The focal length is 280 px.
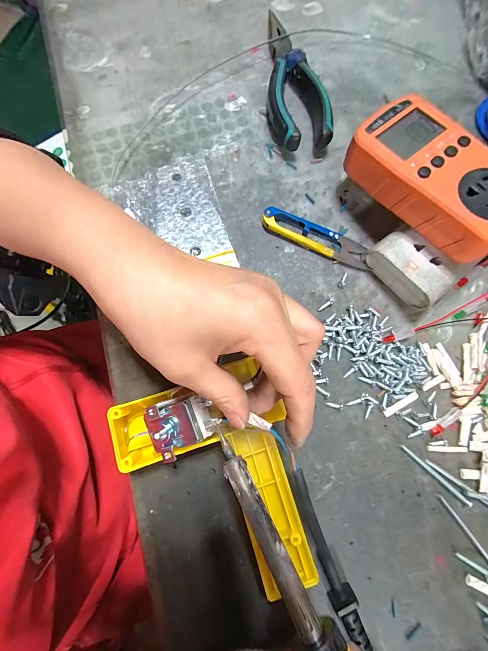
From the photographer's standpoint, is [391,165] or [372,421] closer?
[391,165]

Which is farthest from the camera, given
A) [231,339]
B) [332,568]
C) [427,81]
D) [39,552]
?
[427,81]

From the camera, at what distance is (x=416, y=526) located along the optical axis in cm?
20.6

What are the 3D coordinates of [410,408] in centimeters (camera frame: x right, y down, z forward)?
(13.1, 6.5, 22.1)

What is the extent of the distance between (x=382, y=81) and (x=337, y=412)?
0.32 meters

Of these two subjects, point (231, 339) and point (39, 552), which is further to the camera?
point (39, 552)

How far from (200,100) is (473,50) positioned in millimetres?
279

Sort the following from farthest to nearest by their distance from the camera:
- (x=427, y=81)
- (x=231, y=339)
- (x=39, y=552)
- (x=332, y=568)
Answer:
(x=427, y=81) → (x=39, y=552) → (x=332, y=568) → (x=231, y=339)

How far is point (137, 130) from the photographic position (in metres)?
0.26

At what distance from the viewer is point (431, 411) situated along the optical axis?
221 mm

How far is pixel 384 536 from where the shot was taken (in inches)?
8.03

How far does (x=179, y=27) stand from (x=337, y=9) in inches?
6.52

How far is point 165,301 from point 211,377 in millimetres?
46

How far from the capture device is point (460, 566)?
202 millimetres

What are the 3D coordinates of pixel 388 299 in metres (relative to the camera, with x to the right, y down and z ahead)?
(0.124, -0.022, 0.241)

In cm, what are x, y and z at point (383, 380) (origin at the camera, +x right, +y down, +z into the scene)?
(11.1, 4.3, 22.2)

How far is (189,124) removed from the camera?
26.2 cm

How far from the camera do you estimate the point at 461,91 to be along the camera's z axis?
0.28 m

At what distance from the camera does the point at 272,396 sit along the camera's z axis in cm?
16.2

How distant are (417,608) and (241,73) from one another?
46.6 centimetres

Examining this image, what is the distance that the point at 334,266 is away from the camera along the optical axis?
0.24 m

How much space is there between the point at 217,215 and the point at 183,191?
0.04 m

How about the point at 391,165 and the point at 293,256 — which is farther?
the point at 293,256
